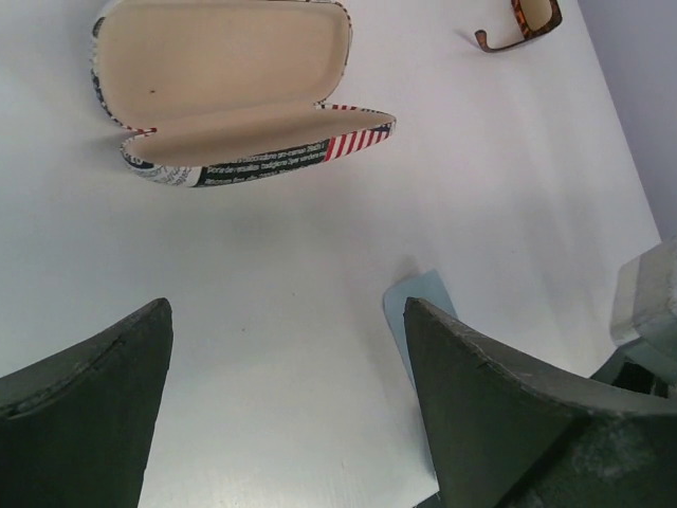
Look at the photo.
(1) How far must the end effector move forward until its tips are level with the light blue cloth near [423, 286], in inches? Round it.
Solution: 4
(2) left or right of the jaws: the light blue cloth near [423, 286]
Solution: right
